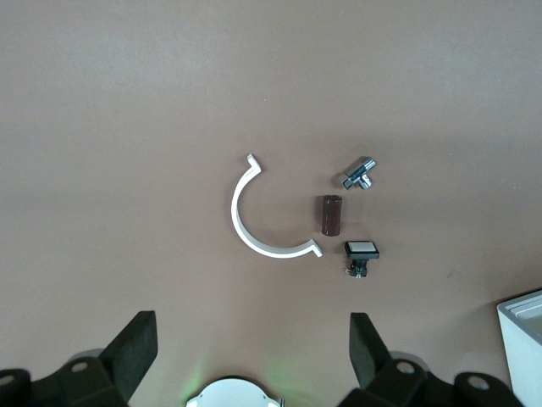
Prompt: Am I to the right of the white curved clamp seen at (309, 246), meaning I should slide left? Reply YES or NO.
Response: NO.

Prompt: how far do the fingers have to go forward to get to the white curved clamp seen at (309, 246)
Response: Approx. 37.5 centimeters.

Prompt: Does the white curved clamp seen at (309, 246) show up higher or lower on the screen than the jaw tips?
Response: Higher.

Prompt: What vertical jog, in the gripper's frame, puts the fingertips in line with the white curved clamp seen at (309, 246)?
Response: Down 3.5 centimeters.

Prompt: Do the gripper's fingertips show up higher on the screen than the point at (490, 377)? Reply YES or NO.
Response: YES.

